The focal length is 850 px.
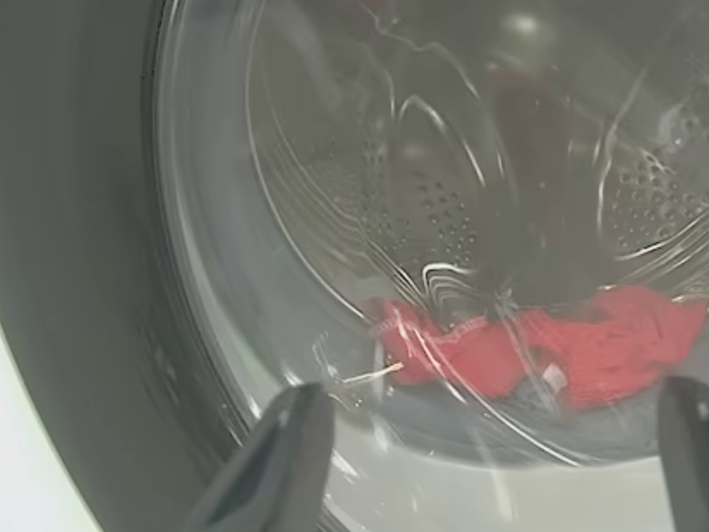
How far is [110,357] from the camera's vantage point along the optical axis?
389 mm

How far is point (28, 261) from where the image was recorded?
374 mm

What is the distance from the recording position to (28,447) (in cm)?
45.3

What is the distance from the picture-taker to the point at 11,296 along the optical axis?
0.383 meters

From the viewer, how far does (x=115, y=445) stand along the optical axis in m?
0.395

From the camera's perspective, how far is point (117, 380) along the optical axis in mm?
391

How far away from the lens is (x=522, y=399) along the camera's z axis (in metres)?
0.429

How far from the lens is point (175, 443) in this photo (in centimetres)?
38.1

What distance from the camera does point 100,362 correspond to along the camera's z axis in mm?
391
